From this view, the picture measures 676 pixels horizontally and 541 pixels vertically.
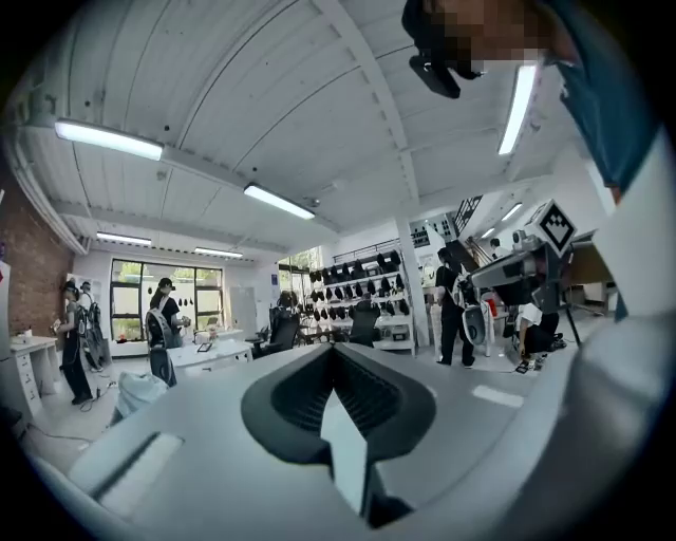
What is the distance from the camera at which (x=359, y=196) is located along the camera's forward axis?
2.759 metres

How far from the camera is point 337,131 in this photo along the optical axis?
143.9 centimetres

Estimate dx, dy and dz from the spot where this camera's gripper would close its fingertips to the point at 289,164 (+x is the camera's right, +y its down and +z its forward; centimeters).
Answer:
(-56.2, -140.3, 170.9)

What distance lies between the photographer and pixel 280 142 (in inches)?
57.86

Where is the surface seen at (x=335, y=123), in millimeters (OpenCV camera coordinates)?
(28, -1527, 1332)

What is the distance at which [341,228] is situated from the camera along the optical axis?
388.8cm

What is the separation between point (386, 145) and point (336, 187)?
33.58 inches

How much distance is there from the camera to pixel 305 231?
13.018ft

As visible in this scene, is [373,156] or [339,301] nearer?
[373,156]

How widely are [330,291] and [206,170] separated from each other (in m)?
2.895

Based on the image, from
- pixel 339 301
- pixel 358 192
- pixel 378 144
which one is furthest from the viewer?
pixel 339 301

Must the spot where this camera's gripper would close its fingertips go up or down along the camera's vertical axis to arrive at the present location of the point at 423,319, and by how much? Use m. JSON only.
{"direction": "down", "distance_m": 0.950}

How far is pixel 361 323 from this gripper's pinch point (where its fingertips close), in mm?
2370

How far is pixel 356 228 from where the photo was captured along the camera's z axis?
3707mm

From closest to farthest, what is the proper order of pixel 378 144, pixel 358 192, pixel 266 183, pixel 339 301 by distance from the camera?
pixel 378 144 → pixel 266 183 → pixel 358 192 → pixel 339 301

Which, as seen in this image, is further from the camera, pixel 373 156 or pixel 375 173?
pixel 375 173

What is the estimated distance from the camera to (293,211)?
231.7 cm

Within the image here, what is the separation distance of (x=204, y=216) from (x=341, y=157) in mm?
2640

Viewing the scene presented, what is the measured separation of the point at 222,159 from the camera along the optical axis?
1.459 m

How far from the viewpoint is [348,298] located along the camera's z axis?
312.7cm

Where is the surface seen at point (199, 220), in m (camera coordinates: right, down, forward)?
(-2.617, -0.939, 2.516)

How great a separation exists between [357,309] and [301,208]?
179.5 cm

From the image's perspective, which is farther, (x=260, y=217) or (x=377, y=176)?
(x=260, y=217)

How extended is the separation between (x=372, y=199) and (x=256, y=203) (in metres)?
2.152

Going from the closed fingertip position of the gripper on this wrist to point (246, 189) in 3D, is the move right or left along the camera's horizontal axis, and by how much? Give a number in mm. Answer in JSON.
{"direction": "left", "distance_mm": 1024}

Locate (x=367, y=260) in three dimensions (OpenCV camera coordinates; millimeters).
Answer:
(658, -147, 3009)

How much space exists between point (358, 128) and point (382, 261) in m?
2.059
